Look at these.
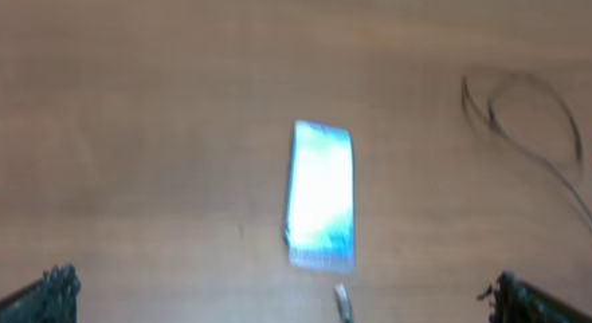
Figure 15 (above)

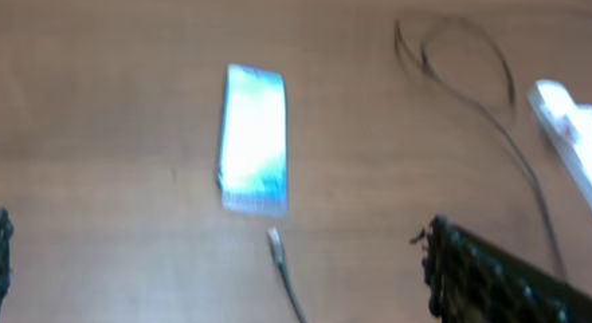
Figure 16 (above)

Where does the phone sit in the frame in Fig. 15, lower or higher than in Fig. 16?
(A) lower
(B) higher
A
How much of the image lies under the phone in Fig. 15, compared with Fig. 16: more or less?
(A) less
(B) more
A
